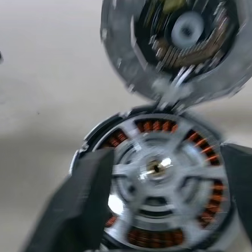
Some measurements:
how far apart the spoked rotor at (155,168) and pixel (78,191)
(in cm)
~7 cm.
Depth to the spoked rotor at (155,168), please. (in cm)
~13 cm.
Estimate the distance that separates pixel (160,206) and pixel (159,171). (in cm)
~2 cm.
